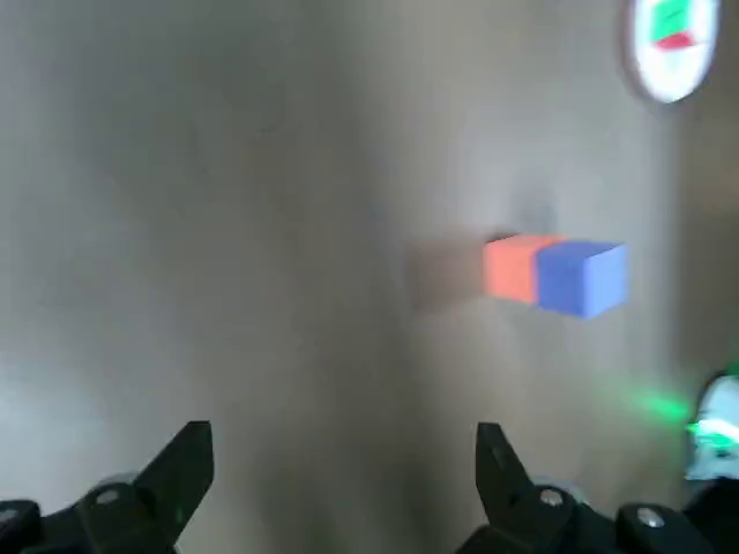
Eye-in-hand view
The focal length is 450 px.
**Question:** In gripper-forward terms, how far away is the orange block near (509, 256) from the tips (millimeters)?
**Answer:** 331 mm

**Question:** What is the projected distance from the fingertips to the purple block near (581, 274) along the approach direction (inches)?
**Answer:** 10.2 in

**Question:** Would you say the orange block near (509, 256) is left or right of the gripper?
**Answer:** right

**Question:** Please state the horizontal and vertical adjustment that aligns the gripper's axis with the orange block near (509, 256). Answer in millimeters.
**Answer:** 150 mm right / 38 mm up

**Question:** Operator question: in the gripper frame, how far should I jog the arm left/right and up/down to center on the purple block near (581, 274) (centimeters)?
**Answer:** 19.5 cm right / 2.7 cm up

